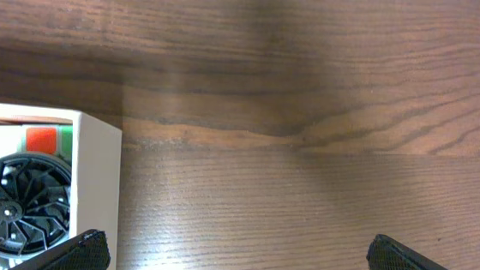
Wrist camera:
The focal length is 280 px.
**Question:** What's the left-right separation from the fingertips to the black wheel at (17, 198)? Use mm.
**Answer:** My estimate is 104 mm to the left.

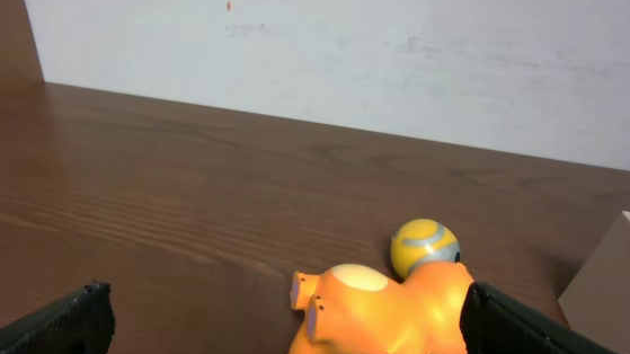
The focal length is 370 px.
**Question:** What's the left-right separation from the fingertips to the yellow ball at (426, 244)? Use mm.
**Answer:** My estimate is 119 mm to the right.

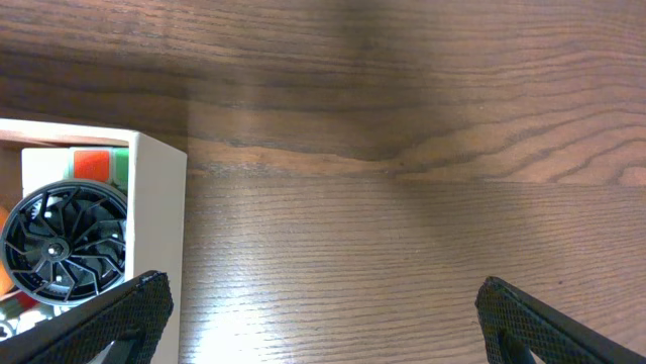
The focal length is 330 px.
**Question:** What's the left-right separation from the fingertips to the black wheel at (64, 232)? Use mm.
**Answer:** My estimate is 103 mm to the left.

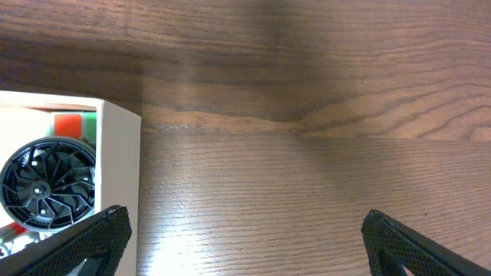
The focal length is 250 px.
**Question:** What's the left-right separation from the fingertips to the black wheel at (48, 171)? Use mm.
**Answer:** My estimate is 104 mm to the left.

